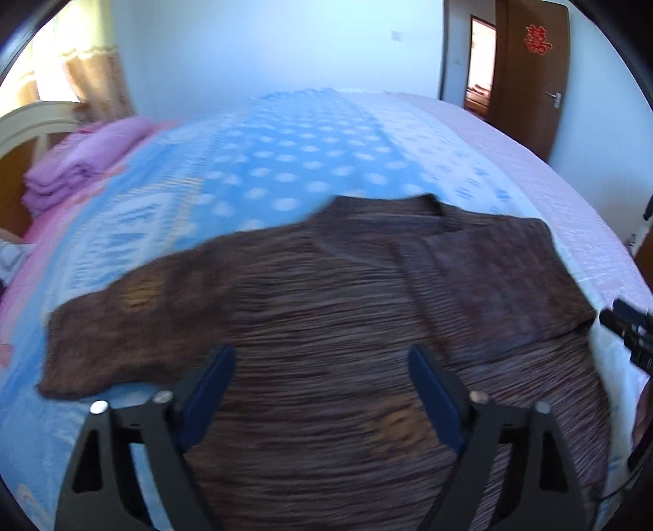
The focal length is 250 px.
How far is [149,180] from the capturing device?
405 mm

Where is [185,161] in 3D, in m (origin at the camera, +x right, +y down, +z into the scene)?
(-0.285, -0.251, 0.438)

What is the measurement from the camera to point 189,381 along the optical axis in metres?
0.08

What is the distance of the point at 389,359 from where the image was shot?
0.17 metres

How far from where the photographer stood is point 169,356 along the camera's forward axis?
0.547 ft

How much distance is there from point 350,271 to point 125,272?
0.27m

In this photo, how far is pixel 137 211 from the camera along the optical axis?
330 mm

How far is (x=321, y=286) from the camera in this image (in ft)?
0.72

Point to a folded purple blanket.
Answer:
(86, 163)

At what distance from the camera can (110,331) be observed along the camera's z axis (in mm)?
186

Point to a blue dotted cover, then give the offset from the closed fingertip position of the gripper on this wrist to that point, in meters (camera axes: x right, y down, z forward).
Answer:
(294, 163), offset (-0.041, -0.227, 0.256)

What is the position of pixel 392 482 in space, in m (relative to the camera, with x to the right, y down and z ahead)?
(0.047, 0.130, 0.115)

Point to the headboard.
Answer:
(29,123)

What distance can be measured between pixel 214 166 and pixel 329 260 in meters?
0.33

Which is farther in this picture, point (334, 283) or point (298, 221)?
point (298, 221)

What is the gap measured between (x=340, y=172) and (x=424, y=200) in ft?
0.47

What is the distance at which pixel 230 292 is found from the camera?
208 millimetres

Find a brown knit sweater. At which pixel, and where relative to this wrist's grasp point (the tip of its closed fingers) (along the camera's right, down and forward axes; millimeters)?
(327, 311), offset (7, -9, 71)

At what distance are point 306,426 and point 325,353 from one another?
56mm

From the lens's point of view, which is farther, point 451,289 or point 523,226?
point 523,226

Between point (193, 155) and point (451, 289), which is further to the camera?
point (193, 155)

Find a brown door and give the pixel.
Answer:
(531, 70)
